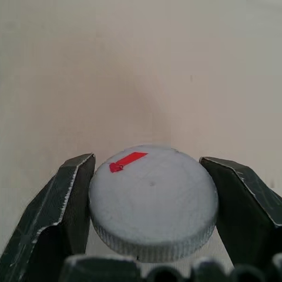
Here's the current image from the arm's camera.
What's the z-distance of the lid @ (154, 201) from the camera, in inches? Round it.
3
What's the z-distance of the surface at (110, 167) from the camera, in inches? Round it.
3
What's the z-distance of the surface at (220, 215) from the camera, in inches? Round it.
3
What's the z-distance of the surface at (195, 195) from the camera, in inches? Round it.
3
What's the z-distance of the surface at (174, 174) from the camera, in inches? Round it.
3
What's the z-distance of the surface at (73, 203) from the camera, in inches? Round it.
3
